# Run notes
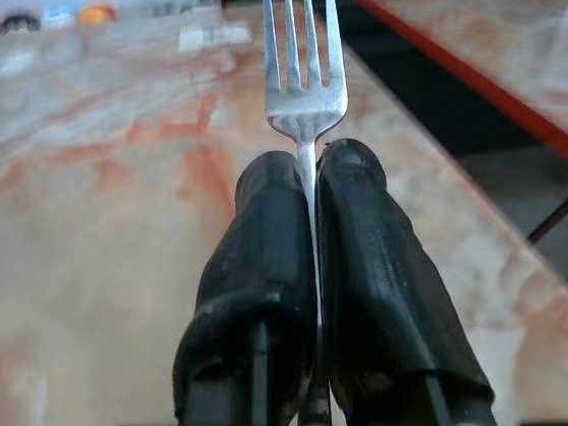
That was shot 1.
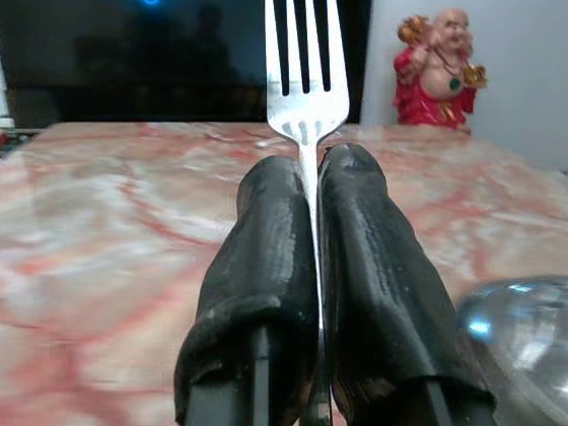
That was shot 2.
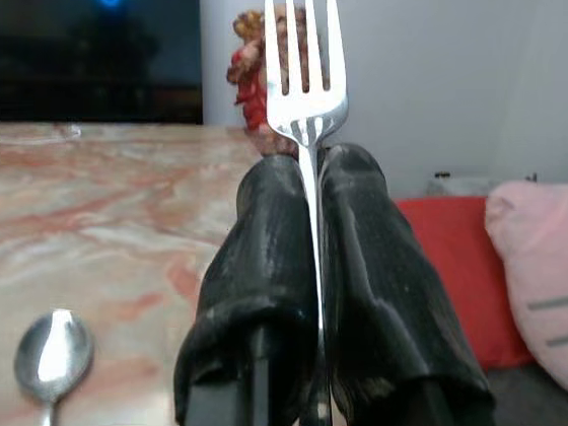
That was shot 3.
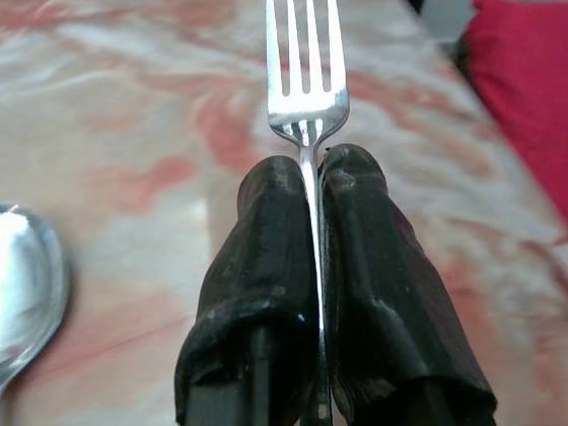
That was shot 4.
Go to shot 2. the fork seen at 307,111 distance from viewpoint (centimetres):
12
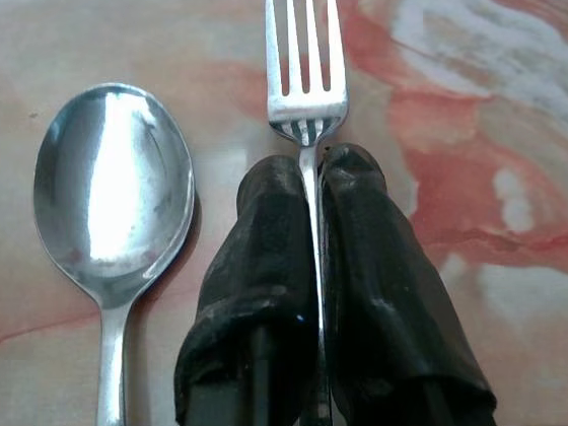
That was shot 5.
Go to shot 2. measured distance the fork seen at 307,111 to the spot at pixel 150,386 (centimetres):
20
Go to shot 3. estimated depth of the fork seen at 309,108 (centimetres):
11
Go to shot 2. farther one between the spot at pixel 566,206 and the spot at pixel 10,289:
spot at pixel 566,206
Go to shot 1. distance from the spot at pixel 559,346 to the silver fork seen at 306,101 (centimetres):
15
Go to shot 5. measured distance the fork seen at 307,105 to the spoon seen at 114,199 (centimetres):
6
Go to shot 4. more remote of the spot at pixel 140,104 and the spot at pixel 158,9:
spot at pixel 158,9
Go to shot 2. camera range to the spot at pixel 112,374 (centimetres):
25
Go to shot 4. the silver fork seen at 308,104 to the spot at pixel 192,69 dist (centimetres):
16
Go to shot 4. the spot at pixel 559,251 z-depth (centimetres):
18
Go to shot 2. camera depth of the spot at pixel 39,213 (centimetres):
45
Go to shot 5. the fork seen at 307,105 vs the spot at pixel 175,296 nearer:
spot at pixel 175,296
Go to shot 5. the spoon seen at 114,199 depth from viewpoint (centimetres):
11
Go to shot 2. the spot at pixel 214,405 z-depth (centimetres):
7
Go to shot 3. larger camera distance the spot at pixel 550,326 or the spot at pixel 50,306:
spot at pixel 550,326
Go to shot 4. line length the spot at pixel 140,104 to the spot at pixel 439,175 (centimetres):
16
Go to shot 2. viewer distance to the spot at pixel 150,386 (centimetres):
24
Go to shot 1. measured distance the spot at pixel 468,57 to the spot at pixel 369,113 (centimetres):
14
